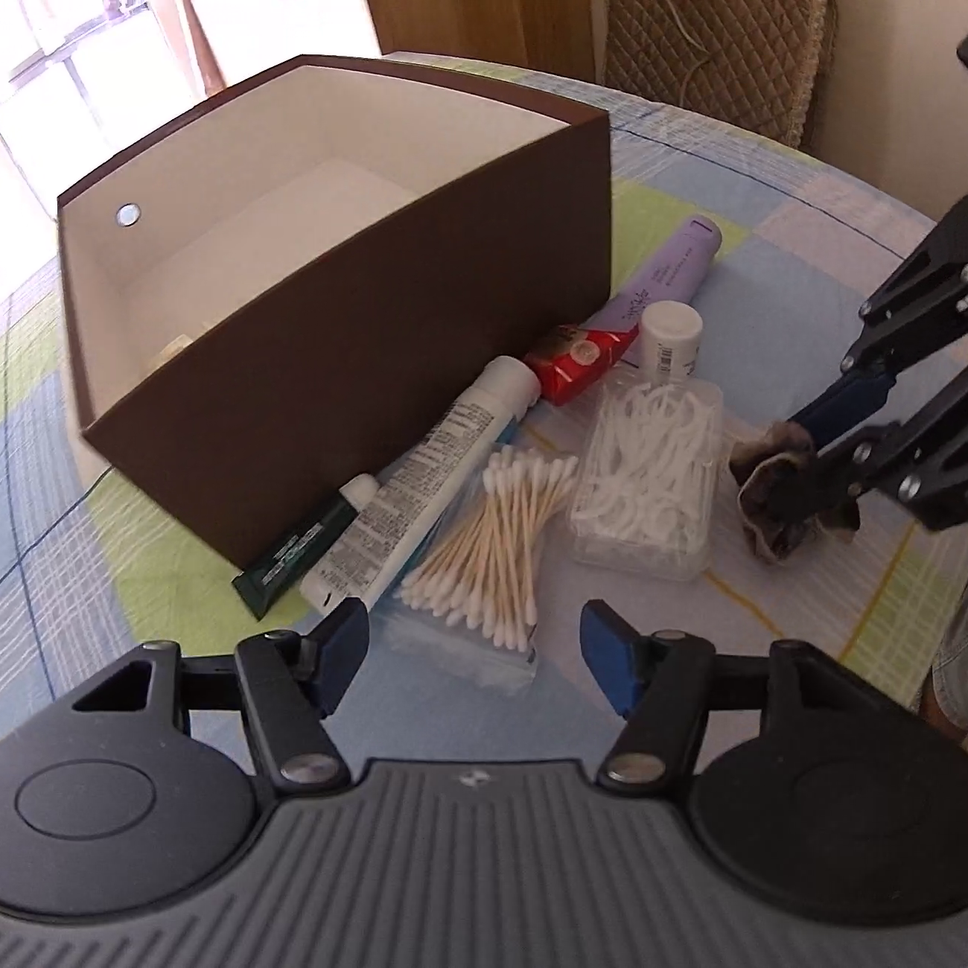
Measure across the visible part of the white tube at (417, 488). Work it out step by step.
Real size ≈ 13.9 cm
Opposite edges: (321, 613), (517, 361)
Size in pixels = √((517 - 321)² + (613 - 361)²) = 319 px
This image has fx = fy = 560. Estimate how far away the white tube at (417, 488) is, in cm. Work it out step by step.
Depth = focal length × real size / size in pixels = 560 × 13.9 / 319 = 24.4 cm
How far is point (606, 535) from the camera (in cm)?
20.2
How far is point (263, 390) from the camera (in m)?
0.18
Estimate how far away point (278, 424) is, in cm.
19.9
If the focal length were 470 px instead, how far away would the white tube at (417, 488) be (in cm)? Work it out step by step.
Depth = focal length × real size / size in pixels = 470 × 13.9 / 319 = 20.5 cm
